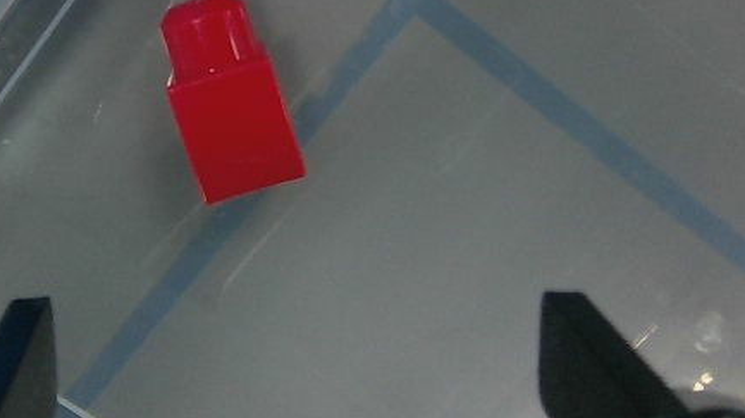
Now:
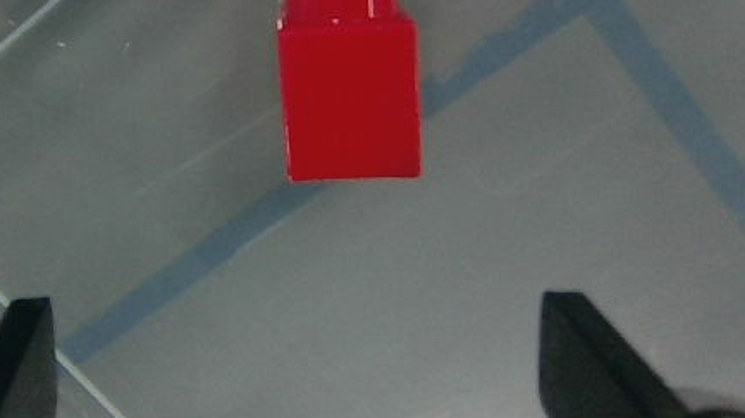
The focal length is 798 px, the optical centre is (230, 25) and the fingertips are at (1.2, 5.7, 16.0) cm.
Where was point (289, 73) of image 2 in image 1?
[184, 120]
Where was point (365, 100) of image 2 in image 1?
[248, 127]
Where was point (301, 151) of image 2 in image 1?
[208, 179]
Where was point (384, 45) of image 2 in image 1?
[251, 81]
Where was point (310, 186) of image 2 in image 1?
[228, 205]
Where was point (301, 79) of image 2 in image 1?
[194, 123]
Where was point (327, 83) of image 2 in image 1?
[215, 120]
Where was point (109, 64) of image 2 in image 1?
[50, 148]
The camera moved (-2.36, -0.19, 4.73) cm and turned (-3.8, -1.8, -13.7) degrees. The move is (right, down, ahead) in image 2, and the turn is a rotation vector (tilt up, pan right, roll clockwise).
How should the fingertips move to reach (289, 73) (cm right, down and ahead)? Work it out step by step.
In image 1: (184, 120)
Lens distortion: small
Corrected for the turn = (184, 120) rotated by (3.8, 1.8, 13.7) degrees = (194, 57)
Shift in x = 194 − 289 = -95 px
Pixels from centre = 194 − 230 = -36 px
Depth = (focal length × move right − pixels from centre × move ahead) / shift = (798 × (-2.36) − (-36) × 4.73) / (-95) = (-1883.28 − (-170.28)) / (-95) = -1713 / (-95) = 18.0 cm
Right of the camera = (x − centre x) × depth / focal length = (289 − 230) × 18.0 / 798 = 1.3 cm
Down from the camera = (y − centre y) × depth / focal length = (73 − 25) × 18.0 / 798 = 1.1 cm
From the fingertips = (right, down, depth) − fingertips = (1.3, 1.1, 18.0) − (1.2, 5.7, 16.0) = (0.1, -4.6, 2.0) cm
Would the fingertips close on that exact spot? no
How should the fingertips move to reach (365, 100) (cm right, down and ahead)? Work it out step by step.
In image 1: (248, 127)
Lens distortion: small
Corrected for the turn = (248, 127) rotated by (3.8, 1.8, 13.7) degrees = (254, 78)
Shift in x = 254 − 365 = -111 px
Pixels from centre = 254 − 230 = 24 px
Depth = (focal length × move right − pixels from centre × move ahead) / shift = (798 × (-2.36) − 24 × 4.73) / (-111) = (-1883.28 − 113.52) / (-111) = -1996.8 / (-111) = 18.0 cm
Right of the camera = (x − centre x) × depth / focal length = (365 − 230) × 18.0 / 798 = 3.0 cm
Down from the camera = (y − centre y) × depth / focal length = (100 − 25) × 18.0 / 798 = 1.7 cm
From the fingertips = (right, down, depth) − fingertips = (3.0, 1.7, 18.0) − (1.2, 5.7, 16.0) = (1.8, -4.0, 2.0) cm
Would the fingertips close on that exact spot? no
